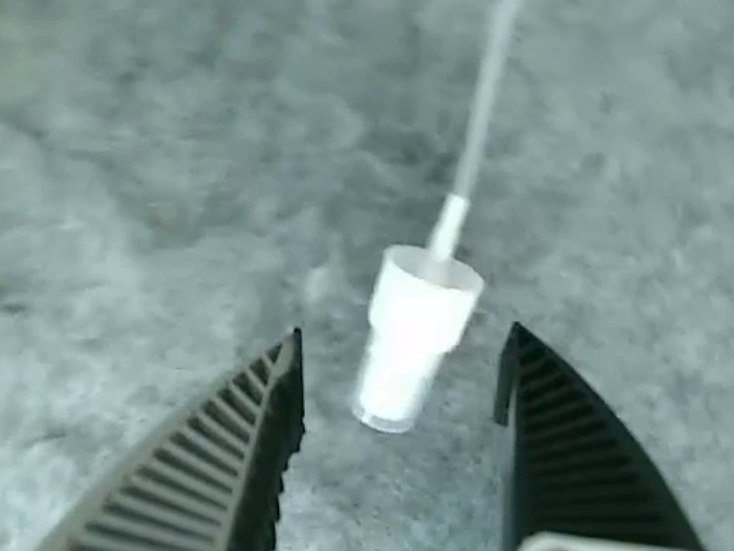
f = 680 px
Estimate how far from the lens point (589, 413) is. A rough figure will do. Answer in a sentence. Point (589, 413) has a depth from the camera of 11 centimetres.
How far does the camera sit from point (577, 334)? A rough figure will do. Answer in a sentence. The camera is separated from point (577, 334) by 16 centimetres.
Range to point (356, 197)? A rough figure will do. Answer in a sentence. Seen from the camera, point (356, 197) lies at a depth of 16 centimetres.
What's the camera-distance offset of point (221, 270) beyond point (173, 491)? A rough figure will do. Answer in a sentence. Point (221, 270) sits deeper in the scene than point (173, 491), by 8 centimetres.
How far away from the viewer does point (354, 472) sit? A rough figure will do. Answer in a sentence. Point (354, 472) lies at roughly 18 centimetres from the camera.
